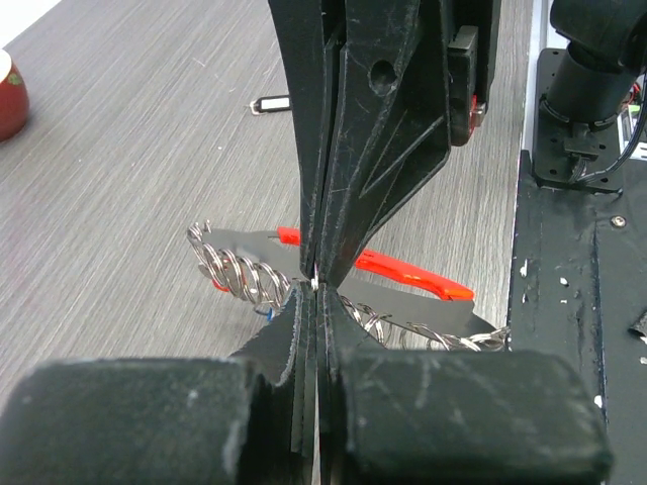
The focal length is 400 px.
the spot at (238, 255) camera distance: 17 centimetres
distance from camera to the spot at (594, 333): 27 centimetres
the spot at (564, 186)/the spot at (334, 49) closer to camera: the spot at (334, 49)
